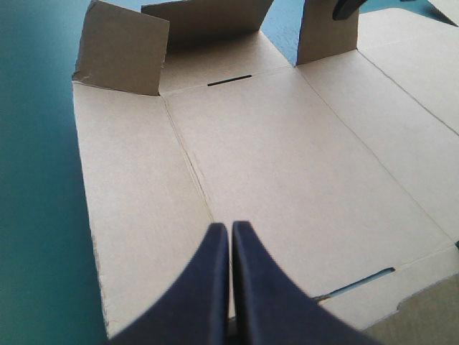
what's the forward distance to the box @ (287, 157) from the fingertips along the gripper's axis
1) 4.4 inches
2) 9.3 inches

2) 9.3 inches

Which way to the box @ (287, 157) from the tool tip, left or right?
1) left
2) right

2) right

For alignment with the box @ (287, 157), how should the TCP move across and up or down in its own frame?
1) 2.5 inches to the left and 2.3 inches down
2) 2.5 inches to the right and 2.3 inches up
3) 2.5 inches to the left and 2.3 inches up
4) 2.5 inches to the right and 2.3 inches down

4) 2.5 inches to the right and 2.3 inches down

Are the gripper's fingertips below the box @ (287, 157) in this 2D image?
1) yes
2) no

1) yes

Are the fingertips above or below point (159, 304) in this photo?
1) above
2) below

1) above

